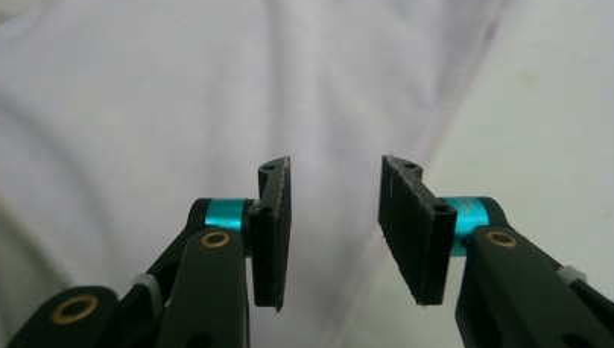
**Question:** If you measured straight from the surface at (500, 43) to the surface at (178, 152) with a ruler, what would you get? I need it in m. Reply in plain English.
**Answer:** The estimated distance from the surface at (178, 152) to the surface at (500, 43) is 0.202 meters.

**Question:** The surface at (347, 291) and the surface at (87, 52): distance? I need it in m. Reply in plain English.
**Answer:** The 3D distance between the surface at (347, 291) and the surface at (87, 52) comes to 0.256 meters.

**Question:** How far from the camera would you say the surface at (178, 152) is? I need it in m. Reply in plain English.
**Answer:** From the lens, the surface at (178, 152) is about 0.180 meters away.

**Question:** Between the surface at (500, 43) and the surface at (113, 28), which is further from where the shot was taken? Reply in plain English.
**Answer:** Depth comparison of the surface at (113, 28) and the surface at (500, 43): the farther is the surface at (113, 28).

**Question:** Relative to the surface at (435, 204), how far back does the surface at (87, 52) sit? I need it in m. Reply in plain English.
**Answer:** The difference in camera distance, the surface at (87, 52) minus the surface at (435, 204), is 0.169 meters.

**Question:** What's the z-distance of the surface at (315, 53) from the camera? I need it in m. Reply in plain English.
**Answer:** The camera sees the surface at (315, 53) at a depth of 0.214 meters.

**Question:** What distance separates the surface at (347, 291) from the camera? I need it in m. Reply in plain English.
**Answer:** Seen from the camera, the surface at (347, 291) lies at a depth of 0.131 meters.

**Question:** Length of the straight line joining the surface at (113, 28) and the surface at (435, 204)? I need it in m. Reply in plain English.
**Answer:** distance from the surface at (113, 28) to the surface at (435, 204) is roughly 0.290 meters

